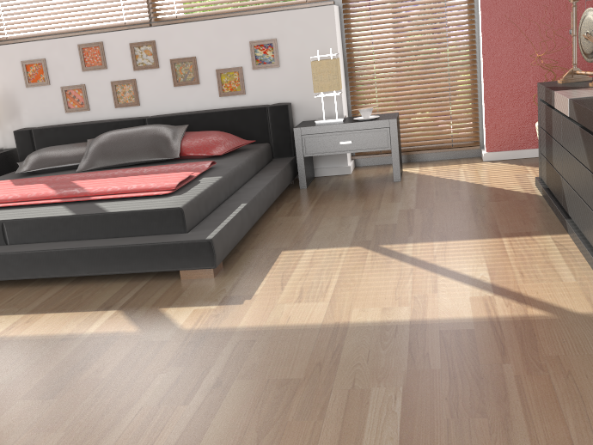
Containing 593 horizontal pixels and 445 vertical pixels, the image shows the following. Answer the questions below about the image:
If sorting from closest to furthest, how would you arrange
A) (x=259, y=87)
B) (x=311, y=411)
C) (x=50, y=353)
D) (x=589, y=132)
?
1. (x=311, y=411)
2. (x=50, y=353)
3. (x=589, y=132)
4. (x=259, y=87)

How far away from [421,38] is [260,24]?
1.18 metres

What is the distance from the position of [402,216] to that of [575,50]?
131cm

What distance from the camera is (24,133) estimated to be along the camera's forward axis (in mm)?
5844

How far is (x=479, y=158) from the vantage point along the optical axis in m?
5.75

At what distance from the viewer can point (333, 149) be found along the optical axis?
5236mm

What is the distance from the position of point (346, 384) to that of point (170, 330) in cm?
87

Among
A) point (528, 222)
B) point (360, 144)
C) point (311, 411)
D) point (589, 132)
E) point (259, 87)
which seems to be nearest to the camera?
point (311, 411)

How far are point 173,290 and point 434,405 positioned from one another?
1585mm

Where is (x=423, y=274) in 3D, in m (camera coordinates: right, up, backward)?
(0.53, -0.22, -3.18)

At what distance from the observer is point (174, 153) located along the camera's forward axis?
5.05m

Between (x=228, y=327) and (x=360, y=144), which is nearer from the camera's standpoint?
(x=228, y=327)

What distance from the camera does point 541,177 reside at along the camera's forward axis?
452 centimetres

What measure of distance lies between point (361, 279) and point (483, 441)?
4.59ft

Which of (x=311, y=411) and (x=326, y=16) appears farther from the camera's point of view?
(x=326, y=16)

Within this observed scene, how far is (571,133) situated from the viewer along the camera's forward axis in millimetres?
3436

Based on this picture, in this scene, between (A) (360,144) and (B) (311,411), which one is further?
(A) (360,144)

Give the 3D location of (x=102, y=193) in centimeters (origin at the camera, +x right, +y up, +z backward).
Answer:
(-100, 15, -395)

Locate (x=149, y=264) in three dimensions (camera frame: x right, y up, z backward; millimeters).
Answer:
(-667, -190, -3456)

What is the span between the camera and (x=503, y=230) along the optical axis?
371 cm

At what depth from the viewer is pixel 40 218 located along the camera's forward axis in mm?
3670

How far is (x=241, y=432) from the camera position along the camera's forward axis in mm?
2016

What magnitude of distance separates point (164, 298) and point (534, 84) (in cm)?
340
